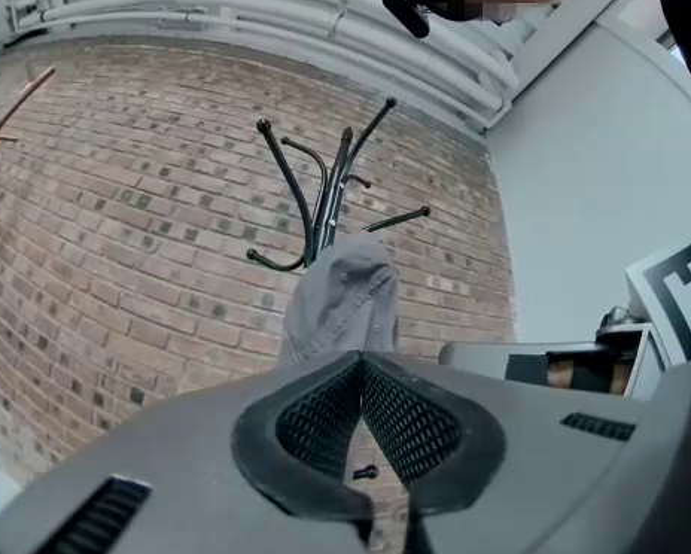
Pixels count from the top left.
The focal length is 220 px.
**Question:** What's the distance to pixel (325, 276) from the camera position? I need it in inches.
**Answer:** It's roughly 8.5 inches from the lens.

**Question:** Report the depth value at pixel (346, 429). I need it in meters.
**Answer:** Looks like 0.101 meters.

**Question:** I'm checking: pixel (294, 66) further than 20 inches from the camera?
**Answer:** yes

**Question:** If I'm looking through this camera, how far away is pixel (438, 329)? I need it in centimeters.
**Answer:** Somewhere near 75.2 centimeters.

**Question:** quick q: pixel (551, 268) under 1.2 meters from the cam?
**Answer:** yes

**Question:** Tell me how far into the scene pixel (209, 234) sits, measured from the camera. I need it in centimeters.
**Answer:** About 59.1 centimeters.

